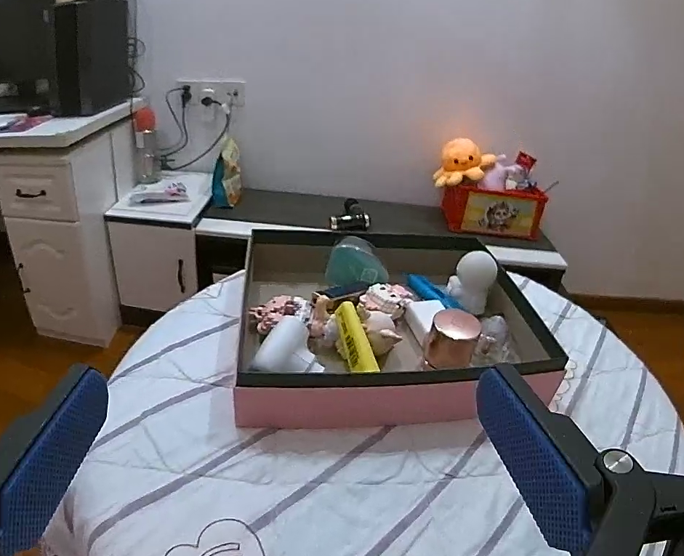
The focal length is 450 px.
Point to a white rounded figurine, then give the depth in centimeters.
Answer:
(473, 280), 46.9 centimeters

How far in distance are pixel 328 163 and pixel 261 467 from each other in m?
1.34

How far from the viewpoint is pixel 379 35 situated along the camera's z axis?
1.31m

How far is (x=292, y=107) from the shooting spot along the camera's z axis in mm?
1433

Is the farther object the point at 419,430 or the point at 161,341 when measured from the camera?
the point at 161,341

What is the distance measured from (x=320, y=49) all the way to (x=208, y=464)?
136.5 centimetres

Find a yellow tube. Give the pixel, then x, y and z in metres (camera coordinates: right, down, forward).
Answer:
(355, 336), at (0.012, 0.050, 0.379)

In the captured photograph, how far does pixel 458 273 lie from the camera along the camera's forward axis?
47.6 centimetres

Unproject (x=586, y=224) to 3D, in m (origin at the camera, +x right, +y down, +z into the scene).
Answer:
(1.019, -0.194, 1.647)

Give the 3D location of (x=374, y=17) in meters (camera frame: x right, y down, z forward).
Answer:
(0.127, -0.837, 1.280)

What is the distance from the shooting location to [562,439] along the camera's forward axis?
79mm

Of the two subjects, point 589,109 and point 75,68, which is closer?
point 75,68

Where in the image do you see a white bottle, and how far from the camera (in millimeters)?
(280,344), 345 millimeters

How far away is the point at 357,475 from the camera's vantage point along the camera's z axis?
30.5cm

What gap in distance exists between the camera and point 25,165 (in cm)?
97.4

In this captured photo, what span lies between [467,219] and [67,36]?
4.457 ft

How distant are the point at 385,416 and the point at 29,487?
30.5 centimetres

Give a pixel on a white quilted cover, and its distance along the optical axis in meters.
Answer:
(371, 522), 0.270 meters

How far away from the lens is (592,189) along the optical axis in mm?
1571

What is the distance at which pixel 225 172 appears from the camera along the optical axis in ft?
4.45

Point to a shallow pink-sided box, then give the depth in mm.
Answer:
[357,402], 330 mm

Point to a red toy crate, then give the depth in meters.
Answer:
[495, 211], 1.388 meters

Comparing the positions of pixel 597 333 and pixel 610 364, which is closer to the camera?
pixel 610 364
